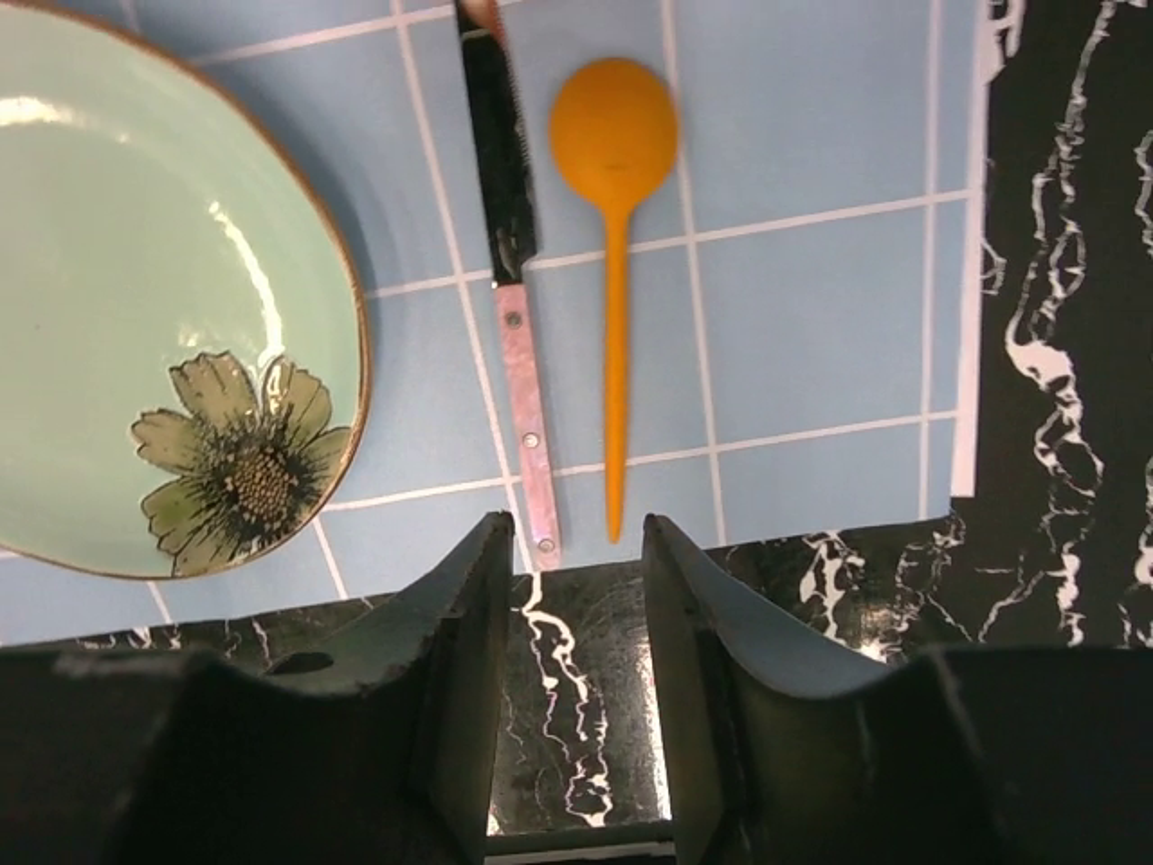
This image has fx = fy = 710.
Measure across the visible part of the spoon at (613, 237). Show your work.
Real size ≈ 17.7 cm
Edge pixels: (613, 58), (613, 541)
Apparent size = 541 − 58 = 483 px
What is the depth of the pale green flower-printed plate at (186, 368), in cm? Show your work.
Real size ≈ 18.2 cm
Edge pixels: (185, 69), (185, 575)
Apparent size = 575 − 69 = 506 px
Depth = focal length × real size ÷ apparent size = 710 × 18.2 ÷ 506 = 25.5 cm
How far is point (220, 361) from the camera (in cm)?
25.6
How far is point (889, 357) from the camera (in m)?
0.264
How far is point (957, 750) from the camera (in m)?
0.032
